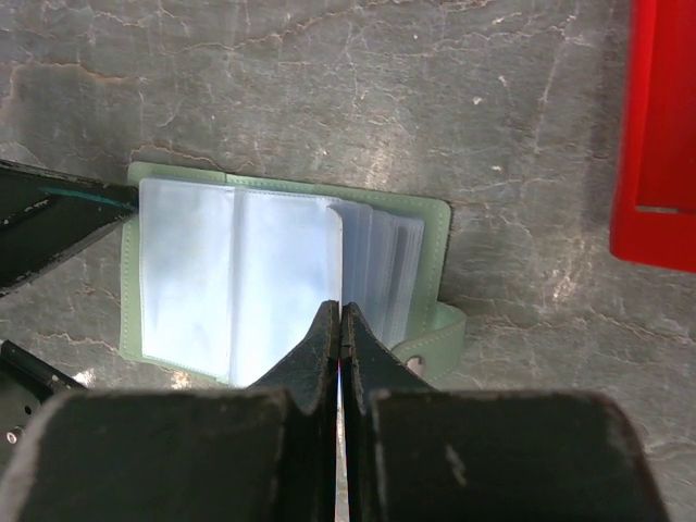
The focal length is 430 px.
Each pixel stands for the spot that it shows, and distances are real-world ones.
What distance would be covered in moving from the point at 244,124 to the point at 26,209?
0.099 m

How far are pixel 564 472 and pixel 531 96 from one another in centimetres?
15.1

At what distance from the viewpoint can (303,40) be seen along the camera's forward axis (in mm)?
175

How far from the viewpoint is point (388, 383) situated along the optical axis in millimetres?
82

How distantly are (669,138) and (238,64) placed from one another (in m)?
0.162

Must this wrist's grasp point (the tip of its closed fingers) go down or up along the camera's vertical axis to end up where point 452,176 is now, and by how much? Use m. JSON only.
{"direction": "up", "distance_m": 0.051}

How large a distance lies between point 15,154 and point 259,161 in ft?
0.531

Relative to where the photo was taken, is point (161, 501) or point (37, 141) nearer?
point (161, 501)

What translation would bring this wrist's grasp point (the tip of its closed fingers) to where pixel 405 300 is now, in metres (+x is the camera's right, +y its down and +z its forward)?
(0.027, -0.002, 0.028)

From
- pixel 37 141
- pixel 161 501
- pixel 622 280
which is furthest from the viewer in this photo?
pixel 37 141

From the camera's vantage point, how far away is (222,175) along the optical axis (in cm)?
20.0

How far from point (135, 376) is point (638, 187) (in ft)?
0.837

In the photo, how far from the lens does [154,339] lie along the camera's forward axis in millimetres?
223

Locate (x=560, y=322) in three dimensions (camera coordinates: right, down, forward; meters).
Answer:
(0.082, 0.023, 0.162)

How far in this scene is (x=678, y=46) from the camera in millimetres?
106

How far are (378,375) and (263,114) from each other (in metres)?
0.141

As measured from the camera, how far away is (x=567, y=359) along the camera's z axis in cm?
16.4

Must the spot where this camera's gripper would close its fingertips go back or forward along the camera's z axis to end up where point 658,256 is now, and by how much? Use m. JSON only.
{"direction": "back", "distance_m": 0.036}

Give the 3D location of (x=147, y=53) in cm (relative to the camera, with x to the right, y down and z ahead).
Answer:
(-9.5, -10.0, 20.2)

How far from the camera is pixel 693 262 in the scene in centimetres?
10.6

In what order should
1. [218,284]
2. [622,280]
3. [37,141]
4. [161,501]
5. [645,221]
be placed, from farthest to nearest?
[37,141], [218,284], [622,280], [645,221], [161,501]

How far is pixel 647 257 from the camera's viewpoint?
117 mm

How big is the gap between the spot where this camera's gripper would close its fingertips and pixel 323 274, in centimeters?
3.8

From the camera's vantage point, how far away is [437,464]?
0.101 feet

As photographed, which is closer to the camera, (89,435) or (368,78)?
(89,435)

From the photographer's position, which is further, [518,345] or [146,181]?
[146,181]

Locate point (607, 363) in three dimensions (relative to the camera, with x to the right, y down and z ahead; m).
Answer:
(0.098, 0.038, 0.159)
